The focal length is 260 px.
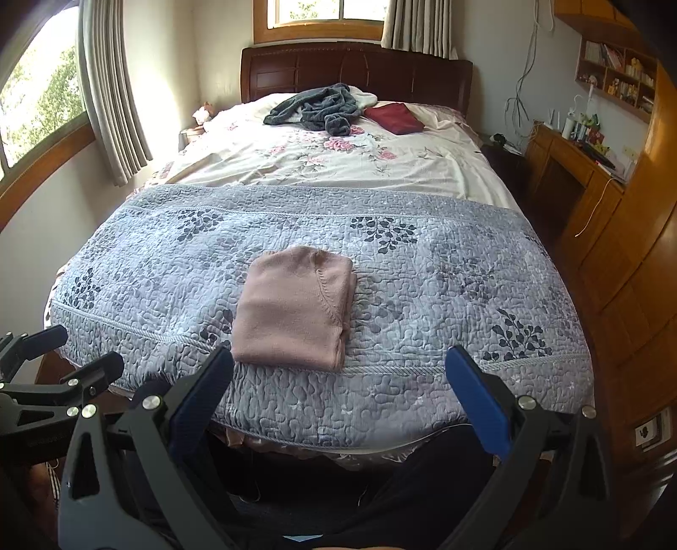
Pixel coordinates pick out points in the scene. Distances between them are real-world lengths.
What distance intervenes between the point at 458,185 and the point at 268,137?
3.141ft

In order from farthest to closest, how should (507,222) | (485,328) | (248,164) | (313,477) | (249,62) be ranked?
1. (249,62)
2. (248,164)
3. (507,222)
4. (313,477)
5. (485,328)

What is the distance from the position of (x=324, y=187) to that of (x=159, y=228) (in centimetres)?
60.4

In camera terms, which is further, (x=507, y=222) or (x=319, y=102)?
(x=319, y=102)

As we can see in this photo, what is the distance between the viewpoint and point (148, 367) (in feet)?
1.41

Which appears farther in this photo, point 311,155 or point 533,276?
point 311,155

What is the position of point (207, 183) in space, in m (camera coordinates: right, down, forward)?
(-0.529, -0.378, 0.904)

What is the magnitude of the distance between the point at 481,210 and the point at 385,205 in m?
0.35

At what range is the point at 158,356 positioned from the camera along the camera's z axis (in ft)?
1.46

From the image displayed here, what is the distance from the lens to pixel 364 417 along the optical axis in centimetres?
40.3

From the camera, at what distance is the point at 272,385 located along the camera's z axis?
439 mm

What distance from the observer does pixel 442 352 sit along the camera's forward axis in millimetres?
470

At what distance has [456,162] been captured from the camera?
1.06 m

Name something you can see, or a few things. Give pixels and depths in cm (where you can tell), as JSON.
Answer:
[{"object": "wall shelf", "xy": [618, 72]}, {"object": "folded pink garment", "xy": [296, 309], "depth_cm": 48.7}]

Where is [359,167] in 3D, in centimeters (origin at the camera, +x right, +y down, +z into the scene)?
(8.3, -45.1, 100.3)

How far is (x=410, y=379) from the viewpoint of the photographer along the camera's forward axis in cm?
44.4

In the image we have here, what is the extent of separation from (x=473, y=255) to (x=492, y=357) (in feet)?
0.99

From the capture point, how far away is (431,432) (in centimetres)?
37.8
